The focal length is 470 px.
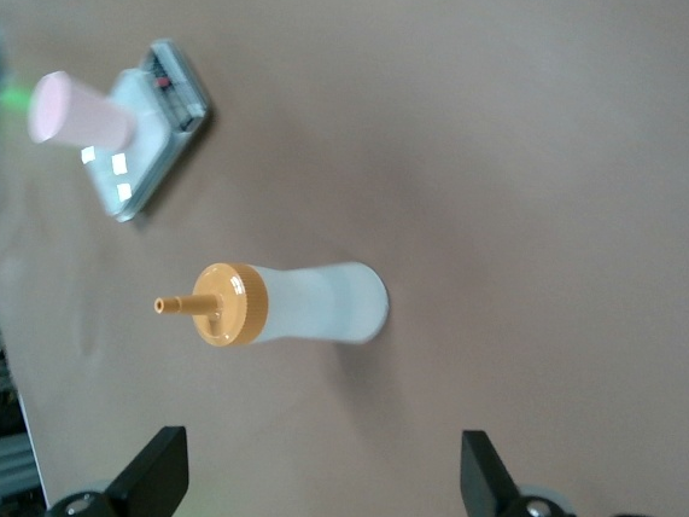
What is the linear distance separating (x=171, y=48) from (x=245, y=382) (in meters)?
0.416

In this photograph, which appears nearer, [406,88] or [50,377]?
[406,88]

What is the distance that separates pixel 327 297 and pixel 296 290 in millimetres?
31

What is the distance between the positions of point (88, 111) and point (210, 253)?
206 mm

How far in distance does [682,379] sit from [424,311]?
179mm

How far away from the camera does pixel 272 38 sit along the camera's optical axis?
51.1 cm

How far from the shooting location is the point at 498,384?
33.9 cm

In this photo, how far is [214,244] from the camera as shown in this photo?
53.9 cm

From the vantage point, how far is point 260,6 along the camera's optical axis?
527 mm

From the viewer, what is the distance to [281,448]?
0.457 m

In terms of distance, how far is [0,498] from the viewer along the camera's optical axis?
130.7cm

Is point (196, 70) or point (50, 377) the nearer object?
point (196, 70)

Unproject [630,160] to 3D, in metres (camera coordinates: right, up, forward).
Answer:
(0.189, 0.065, 0.302)

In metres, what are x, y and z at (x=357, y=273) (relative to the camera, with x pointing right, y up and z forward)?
(0.011, -0.013, 0.382)

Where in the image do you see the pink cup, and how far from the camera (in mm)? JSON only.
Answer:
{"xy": [79, 110], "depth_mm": 520}

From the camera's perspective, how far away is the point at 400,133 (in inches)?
16.03

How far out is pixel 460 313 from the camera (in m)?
0.361

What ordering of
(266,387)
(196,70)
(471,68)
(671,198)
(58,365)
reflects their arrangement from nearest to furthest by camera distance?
(671,198), (471,68), (266,387), (196,70), (58,365)

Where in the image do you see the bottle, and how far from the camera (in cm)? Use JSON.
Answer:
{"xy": [296, 306], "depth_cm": 30.8}
